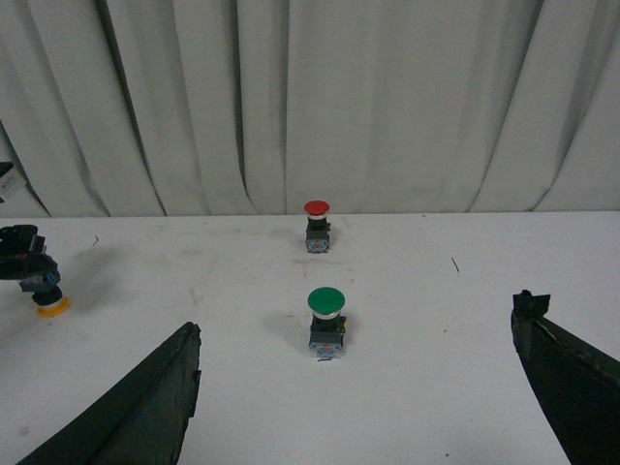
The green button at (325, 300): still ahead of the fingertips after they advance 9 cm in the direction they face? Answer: Yep
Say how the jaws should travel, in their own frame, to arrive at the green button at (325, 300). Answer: Right: 0.7 cm, down: 18.4 cm and forward: 23.4 cm
